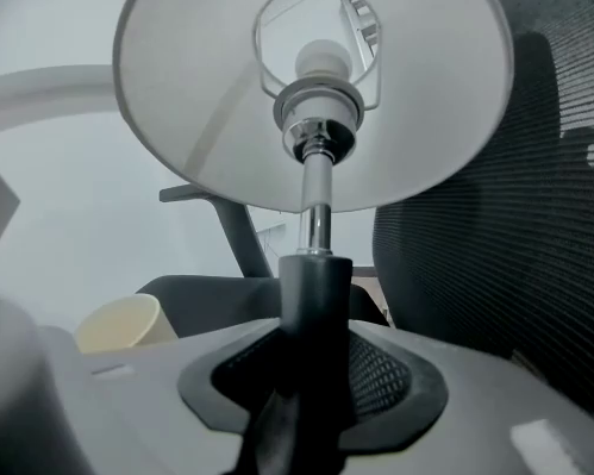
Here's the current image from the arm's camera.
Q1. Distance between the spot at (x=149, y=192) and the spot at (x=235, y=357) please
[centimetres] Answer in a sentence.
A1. From the spot at (x=149, y=192) to the spot at (x=235, y=357) it is 97.3 centimetres.

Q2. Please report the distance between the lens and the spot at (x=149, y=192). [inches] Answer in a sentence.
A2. The spot at (x=149, y=192) sits 28.3 inches from the camera.

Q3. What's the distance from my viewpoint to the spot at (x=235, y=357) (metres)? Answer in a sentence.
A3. The camera sees the spot at (x=235, y=357) at a depth of 0.065 metres.

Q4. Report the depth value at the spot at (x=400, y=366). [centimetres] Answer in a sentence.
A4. The estimated depth of the spot at (x=400, y=366) from the camera is 5.6 centimetres.

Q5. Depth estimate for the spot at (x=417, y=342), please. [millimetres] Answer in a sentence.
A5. The spot at (x=417, y=342) sits 66 millimetres from the camera.

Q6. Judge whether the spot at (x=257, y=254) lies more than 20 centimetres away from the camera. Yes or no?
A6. yes

